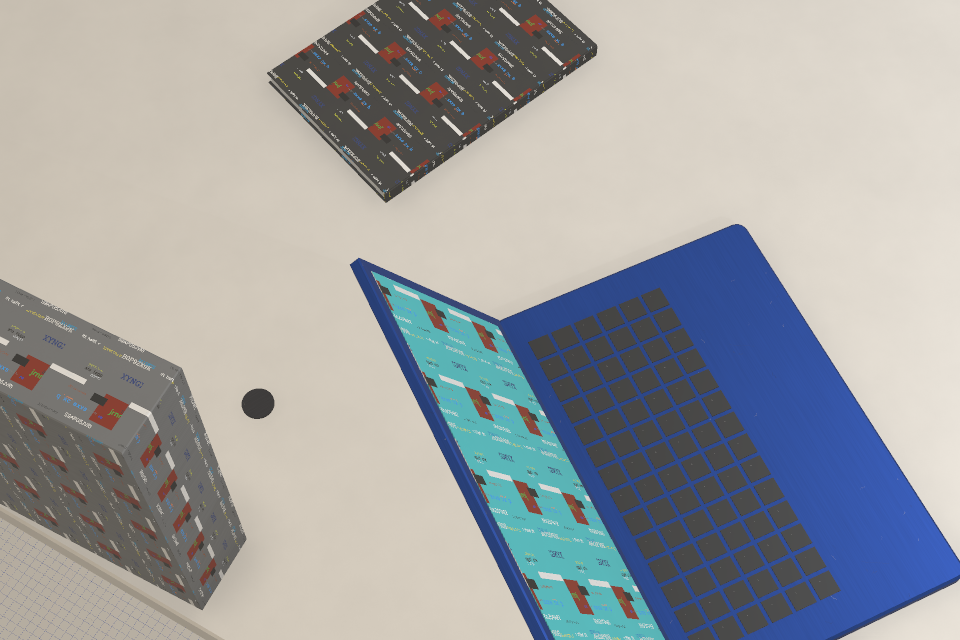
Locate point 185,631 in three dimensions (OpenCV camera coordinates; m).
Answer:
(-0.323, 0.341, 1.676)

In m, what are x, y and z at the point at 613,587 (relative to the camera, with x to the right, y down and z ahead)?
(0.088, 0.175, 1.003)

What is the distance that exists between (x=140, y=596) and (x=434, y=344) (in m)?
0.282

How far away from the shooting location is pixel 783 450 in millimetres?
1100

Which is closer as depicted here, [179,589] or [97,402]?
[97,402]

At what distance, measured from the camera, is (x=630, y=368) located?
1.129m

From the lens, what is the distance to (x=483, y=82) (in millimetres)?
1252

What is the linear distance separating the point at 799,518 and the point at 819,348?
0.450 ft

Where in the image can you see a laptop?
[666, 454]

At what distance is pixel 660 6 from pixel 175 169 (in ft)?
1.418

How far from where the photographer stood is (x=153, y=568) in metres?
1.017

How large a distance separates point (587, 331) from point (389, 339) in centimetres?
23.1

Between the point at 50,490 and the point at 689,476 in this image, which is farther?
the point at 689,476

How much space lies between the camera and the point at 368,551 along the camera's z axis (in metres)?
1.075

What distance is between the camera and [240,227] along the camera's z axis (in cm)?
120.1

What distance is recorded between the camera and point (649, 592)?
1049mm

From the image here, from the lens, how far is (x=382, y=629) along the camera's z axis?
1049 mm

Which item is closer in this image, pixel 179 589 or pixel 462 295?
pixel 179 589
